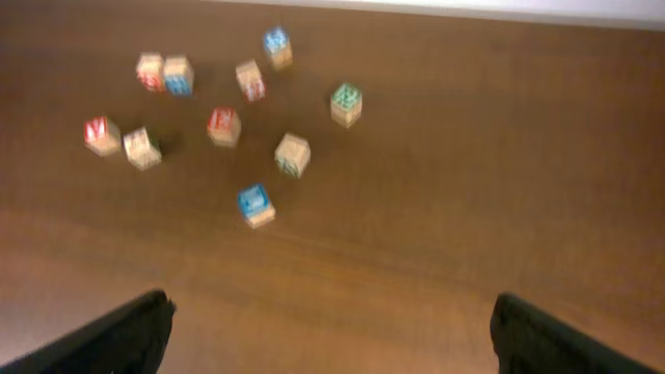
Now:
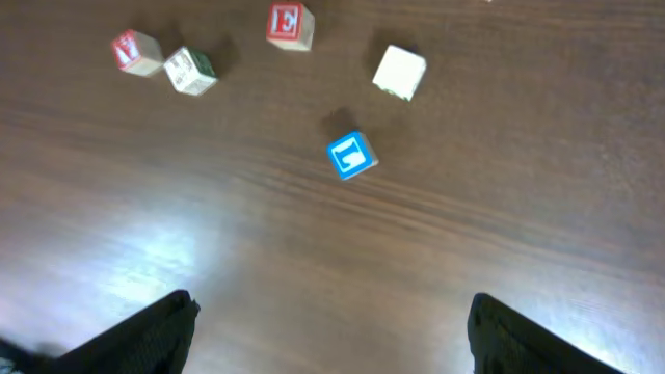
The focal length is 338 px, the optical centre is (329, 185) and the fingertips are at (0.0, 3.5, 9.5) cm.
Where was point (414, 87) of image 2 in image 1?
[302, 166]
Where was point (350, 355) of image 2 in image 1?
out of view
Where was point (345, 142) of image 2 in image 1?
[251, 190]
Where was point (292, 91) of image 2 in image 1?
[218, 168]
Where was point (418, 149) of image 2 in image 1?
[304, 204]
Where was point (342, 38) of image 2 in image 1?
[259, 140]
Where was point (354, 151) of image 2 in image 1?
[256, 195]
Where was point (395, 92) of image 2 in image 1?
[289, 170]
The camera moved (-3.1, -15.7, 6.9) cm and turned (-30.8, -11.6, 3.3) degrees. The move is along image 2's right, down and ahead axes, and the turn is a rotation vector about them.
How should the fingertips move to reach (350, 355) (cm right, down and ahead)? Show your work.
In image 1: out of view, so can't triangulate
Depth ≈ 32.9 cm
Right of the camera ≈ 2.1 cm
Down from the camera ≈ 16.7 cm
Offset = (right, down, depth) − fingertips = (2.1, 16.7, 32.9) − (0.0, 3.5, 9.5) = (2.1, 13.2, 23.4) cm
Would closing now pinch that exact spot? no
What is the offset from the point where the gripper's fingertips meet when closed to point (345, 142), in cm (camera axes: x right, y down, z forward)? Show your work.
In image 1: (251, 190)
Lens distortion: small
Corrected for the turn = (251, 190) rotated by (30.8, 11.6, -3.3) degrees = (311, -4)
Parallax in y = -4 − 142 = -146 px
Pixels from centre = -4 − 185 = -189 px
Depth = (focal length × move down − pixels from centre × move ahead) ÷ parallax = (338 × (-15.7) − (-189) × 6.9) ÷ (-146) = (-5306.6 − (-1304.1)) ÷ (-146) = -4002.5 ÷ (-146) = 27.4 cm
Right of the camera = (x − centre x) × depth ÷ focal length = (345 − 329) × 27.4 ÷ 338 = 1.3 cm
Down from the camera = (y − centre y) × depth ÷ focal length = (142 − 185) × 27.4 ÷ 338 = -3.5 cm
Offset = (right, down, depth) − fingertips = (1.3, -3.5, 27.4) − (0.0, 3.5, 9.5) = (1.3, -7.0, 17.9) cm
Would closing now pinch that exact spot? no
